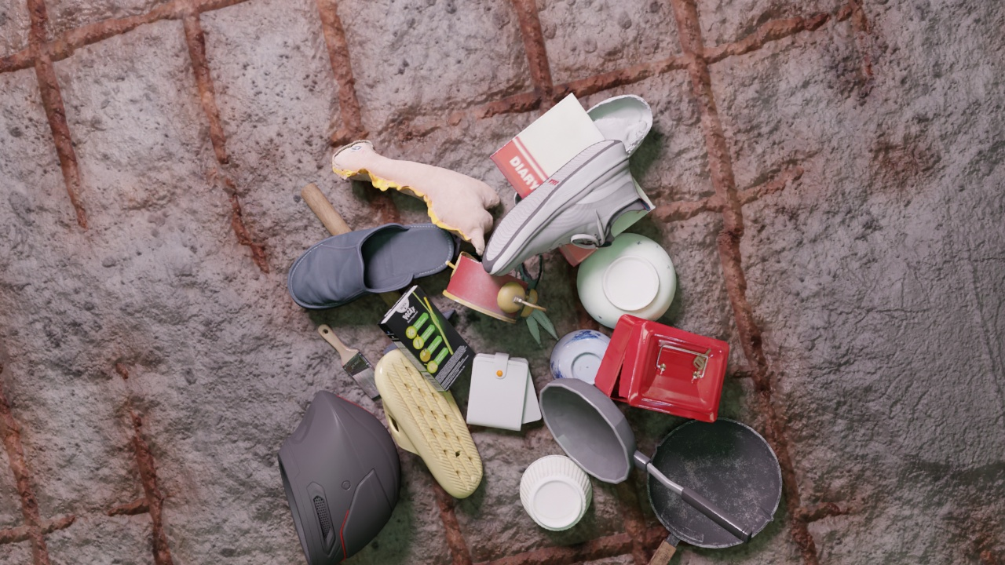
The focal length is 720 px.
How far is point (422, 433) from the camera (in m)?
1.081
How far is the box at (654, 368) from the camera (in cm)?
106.1
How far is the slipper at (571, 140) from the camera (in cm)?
109.0
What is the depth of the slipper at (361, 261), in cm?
108.3
